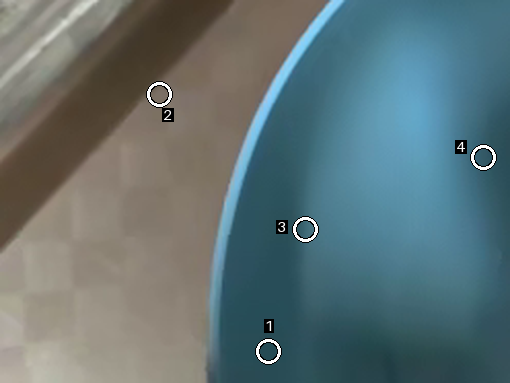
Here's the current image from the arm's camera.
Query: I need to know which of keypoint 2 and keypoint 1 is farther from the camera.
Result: keypoint 2
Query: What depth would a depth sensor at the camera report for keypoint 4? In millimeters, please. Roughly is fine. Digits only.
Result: 164
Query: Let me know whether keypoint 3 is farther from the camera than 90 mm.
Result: Yes.
